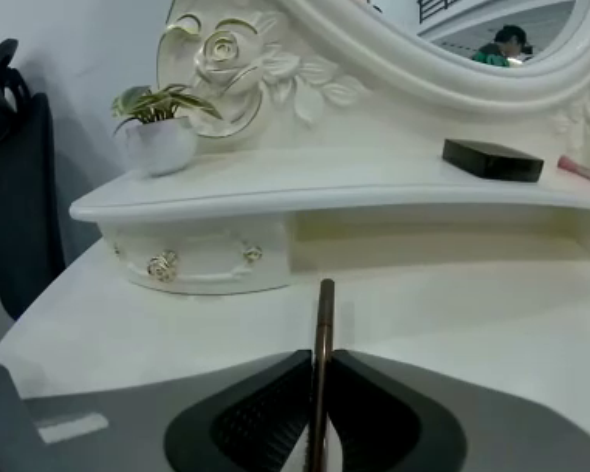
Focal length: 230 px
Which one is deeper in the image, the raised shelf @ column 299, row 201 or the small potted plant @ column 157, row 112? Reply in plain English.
Between the small potted plant @ column 157, row 112 and the raised shelf @ column 299, row 201, the object deeper in the scene is the small potted plant.

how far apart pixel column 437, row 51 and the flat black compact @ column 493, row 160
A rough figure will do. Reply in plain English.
The segment joining pixel column 437, row 51 and the flat black compact @ column 493, row 160 has a length of 0.12 meters.

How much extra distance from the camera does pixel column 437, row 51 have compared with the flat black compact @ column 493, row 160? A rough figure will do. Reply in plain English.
The front-to-back separation from the flat black compact @ column 493, row 160 back to pixel column 437, row 51 is 0.03 meters.

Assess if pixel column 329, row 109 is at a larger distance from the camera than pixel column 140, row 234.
Yes.

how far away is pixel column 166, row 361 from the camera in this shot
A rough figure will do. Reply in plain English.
The depth of pixel column 166, row 361 is 0.14 meters.

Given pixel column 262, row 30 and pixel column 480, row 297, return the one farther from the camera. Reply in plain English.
Of pixel column 262, row 30 and pixel column 480, row 297, the one sitting further away is pixel column 262, row 30.

